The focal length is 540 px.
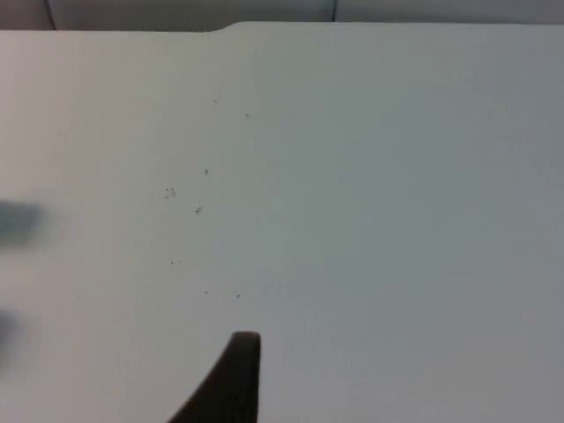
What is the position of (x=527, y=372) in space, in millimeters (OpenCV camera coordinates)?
(188, 111, 414)

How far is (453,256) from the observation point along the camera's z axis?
0.486 metres

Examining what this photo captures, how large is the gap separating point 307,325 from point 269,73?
1.176ft

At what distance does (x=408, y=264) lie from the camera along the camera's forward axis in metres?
0.480

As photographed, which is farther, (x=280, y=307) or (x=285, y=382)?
(x=280, y=307)

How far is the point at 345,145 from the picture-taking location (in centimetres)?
58.3

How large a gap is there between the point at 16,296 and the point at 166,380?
0.503 ft

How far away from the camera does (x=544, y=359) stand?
42.2cm

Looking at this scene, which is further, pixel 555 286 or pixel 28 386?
pixel 555 286

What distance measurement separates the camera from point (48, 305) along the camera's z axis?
447mm

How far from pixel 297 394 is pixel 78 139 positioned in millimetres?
365

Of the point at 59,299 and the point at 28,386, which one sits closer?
the point at 28,386

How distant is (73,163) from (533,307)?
1.500 ft

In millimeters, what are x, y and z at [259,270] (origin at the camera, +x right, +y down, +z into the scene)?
(-19, 39, 472)

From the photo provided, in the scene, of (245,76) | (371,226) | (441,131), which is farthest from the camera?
(245,76)

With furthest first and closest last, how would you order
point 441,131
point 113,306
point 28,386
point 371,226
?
point 441,131
point 371,226
point 113,306
point 28,386

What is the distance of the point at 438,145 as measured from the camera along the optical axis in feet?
1.921

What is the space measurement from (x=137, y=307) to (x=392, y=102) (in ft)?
1.242

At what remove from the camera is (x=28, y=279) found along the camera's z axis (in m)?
0.463

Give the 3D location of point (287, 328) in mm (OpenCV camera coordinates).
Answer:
(5, 82, 435)

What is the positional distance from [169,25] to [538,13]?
1.752 ft

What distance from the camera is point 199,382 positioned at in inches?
15.92

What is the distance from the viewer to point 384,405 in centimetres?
39.5
